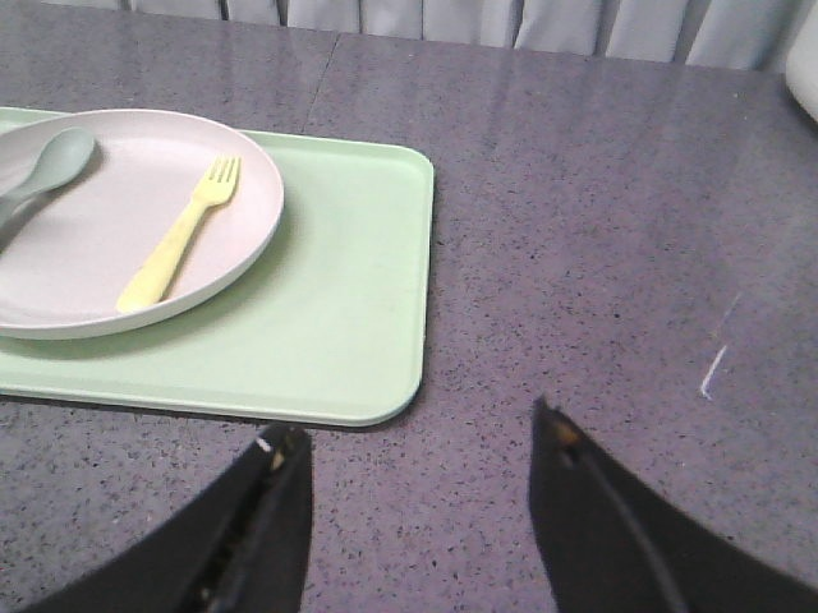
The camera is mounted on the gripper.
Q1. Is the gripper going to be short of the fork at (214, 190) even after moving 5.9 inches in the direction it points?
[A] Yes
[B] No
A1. A

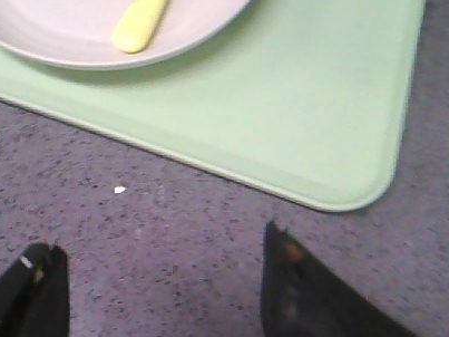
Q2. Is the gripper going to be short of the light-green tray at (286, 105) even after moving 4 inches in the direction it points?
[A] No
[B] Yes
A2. B

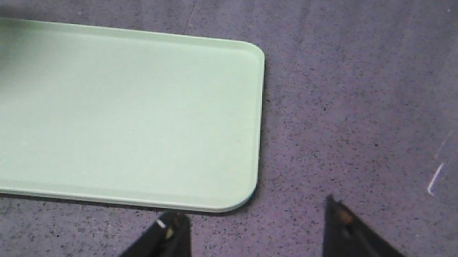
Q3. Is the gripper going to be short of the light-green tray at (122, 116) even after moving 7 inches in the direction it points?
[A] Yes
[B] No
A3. A

